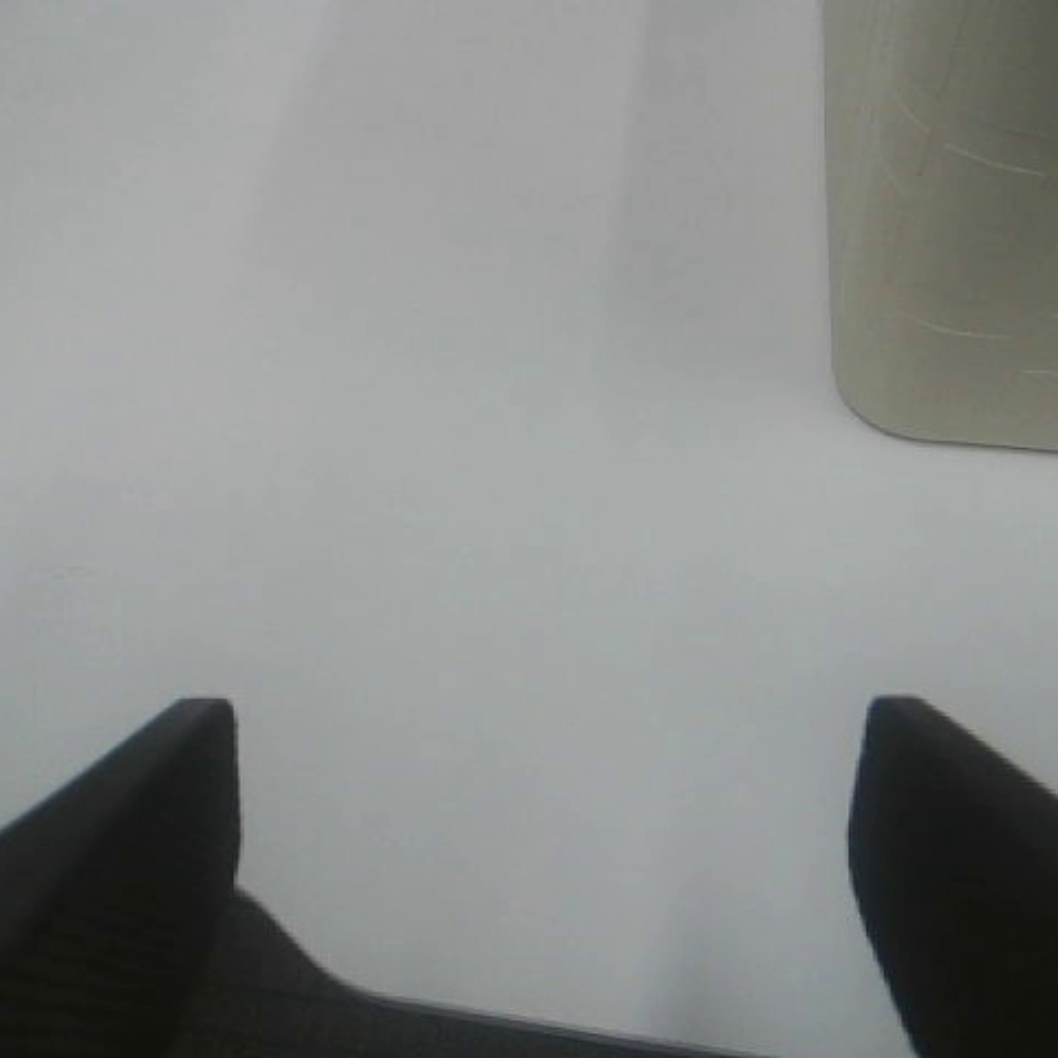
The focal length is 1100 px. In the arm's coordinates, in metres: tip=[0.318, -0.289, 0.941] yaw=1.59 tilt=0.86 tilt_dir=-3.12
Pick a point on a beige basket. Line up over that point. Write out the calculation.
Beige basket: at (1041, 223)
Going straight down, the gripper lands at: (524, 967)
Gap right in the picture ≈ 0.138 m
Gap up in the picture ≈ 0.177 m
Picture right, in the arm's axes = (cos(yaw), sin(yaw)) = (cos(1.59), sin(1.59)) = (-0.019, 1.000)
Picture up, in the arm's axes = (-sin(yaw), cos(yaw)) = (-1.000, -0.019)
Move = gap right · picture right + gap up · picture up = 0.138 · (-0.019, 1.000) + 0.177 · (-1.000, -0.019) = (-0.180, 0.135) m
Goal = tip + move = (0.318, -0.289) + (-0.180, 0.135) = (0.138, -0.154) m
Distance to move = √((-0.180)² + 0.135²) = 0.225 m
Lined up already (within 0.02 m)? 0.225 ≥ 0.02, so no
